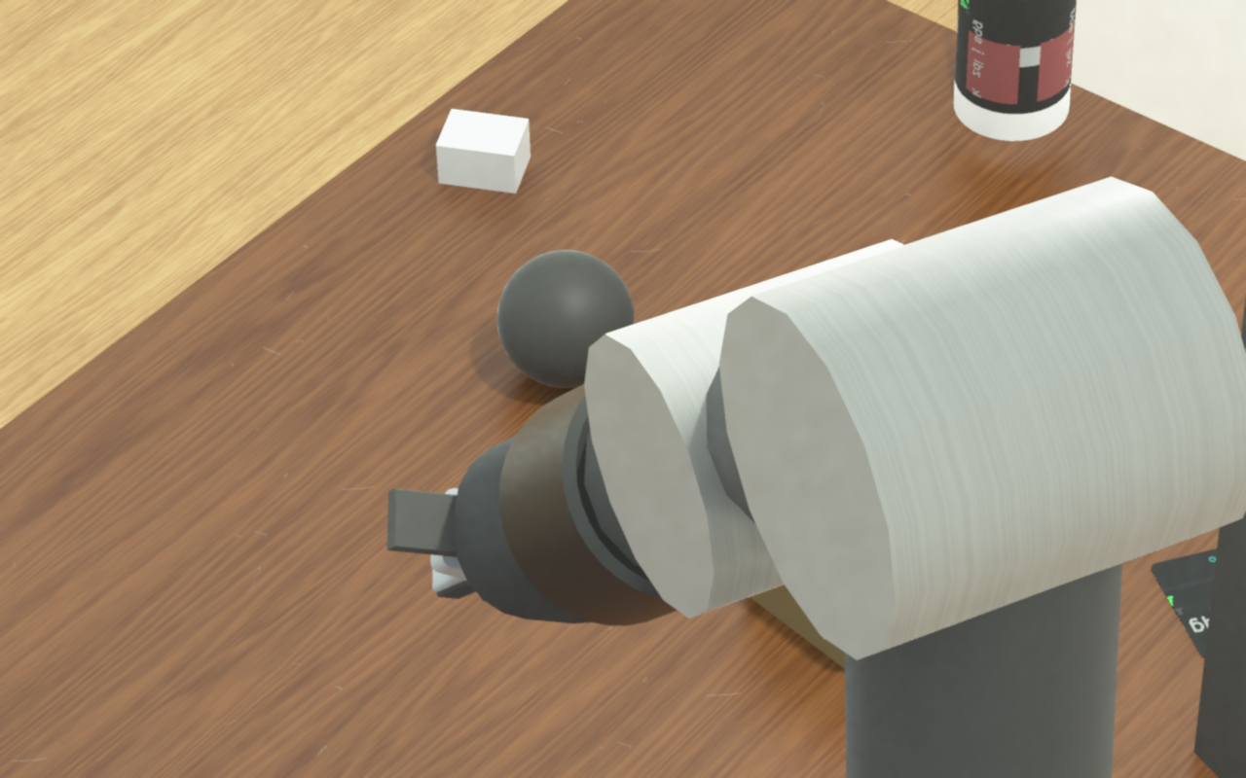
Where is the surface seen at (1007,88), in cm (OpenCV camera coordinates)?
(16.8, -13.2, 171.9)

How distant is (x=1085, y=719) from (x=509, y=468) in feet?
1.079

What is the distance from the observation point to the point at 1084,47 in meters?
2.256

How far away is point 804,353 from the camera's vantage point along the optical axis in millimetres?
816

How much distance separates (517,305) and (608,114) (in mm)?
192

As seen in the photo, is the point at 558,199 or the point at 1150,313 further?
the point at 558,199

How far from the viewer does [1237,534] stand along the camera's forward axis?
137.8 cm

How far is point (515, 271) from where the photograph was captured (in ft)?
5.511

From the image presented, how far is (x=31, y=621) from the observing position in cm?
153.1

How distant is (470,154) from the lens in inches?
67.31

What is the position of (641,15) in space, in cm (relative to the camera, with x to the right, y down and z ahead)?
(0.9, -17.3, 181.3)

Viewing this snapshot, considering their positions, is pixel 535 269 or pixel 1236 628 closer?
pixel 1236 628

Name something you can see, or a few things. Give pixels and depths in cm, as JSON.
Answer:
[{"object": "ball", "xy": [561, 314], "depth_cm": 158.5}]

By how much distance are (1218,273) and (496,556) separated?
0.568 metres

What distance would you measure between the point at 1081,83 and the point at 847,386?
149.6cm

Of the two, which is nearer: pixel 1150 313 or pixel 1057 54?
pixel 1150 313

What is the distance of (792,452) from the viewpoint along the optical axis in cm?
84.1

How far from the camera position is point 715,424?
1.025 meters
